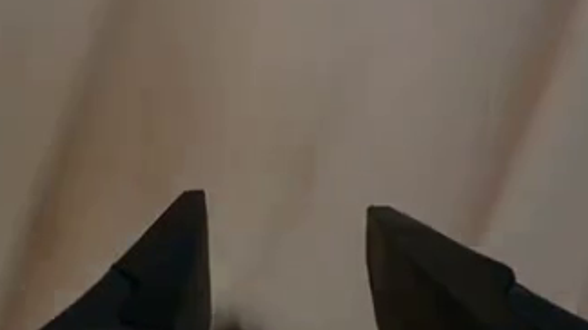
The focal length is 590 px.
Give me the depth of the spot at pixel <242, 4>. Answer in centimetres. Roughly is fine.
17 cm
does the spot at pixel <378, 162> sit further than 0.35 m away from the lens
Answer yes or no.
no
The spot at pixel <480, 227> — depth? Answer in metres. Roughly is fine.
0.20 m
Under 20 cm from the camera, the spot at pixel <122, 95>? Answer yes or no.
yes
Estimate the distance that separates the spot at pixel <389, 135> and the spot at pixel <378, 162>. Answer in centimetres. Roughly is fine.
1 cm
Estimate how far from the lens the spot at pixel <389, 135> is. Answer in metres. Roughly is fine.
0.19 m
